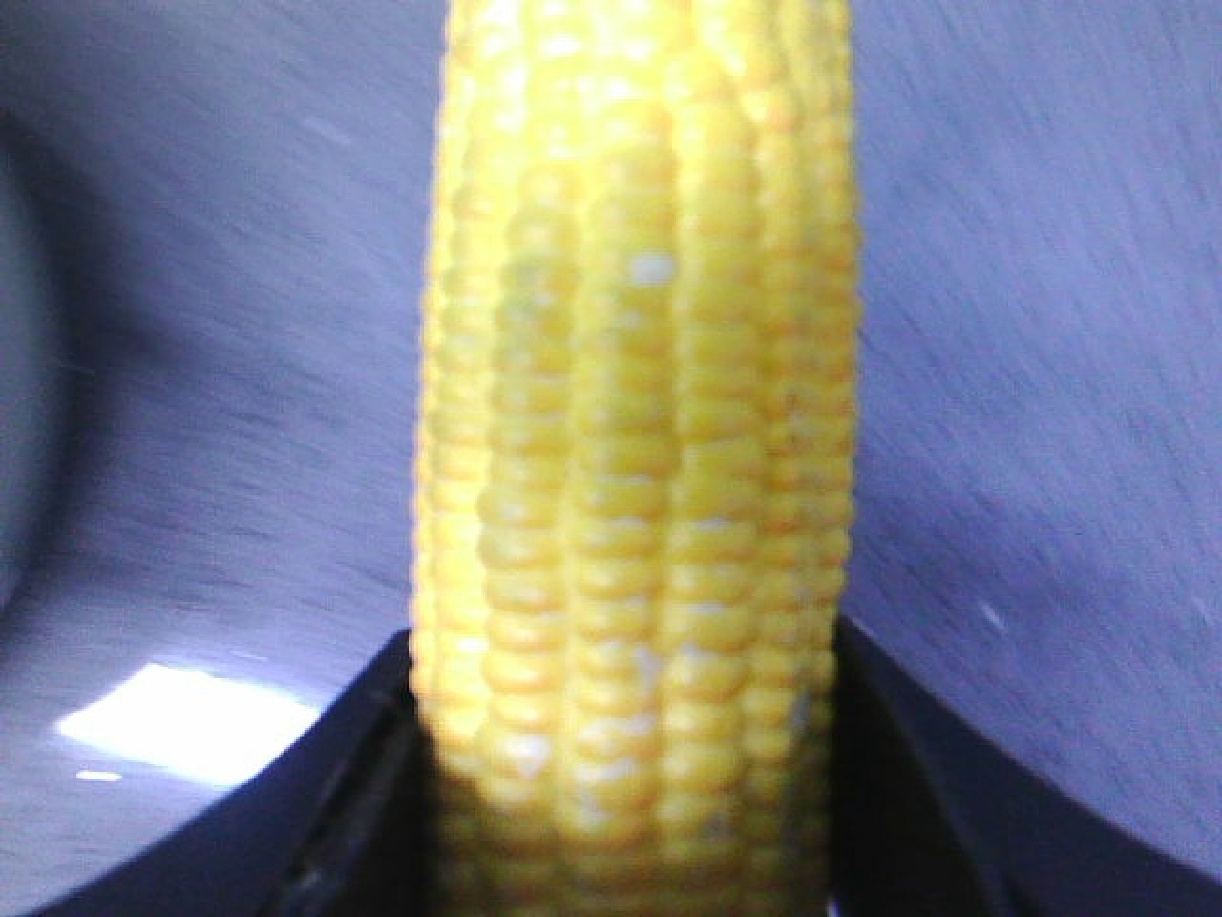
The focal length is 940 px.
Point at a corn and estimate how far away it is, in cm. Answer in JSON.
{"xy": [634, 447], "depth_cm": 7.8}
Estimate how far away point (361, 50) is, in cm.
30.0
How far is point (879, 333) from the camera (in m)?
0.294
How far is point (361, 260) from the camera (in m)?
0.291
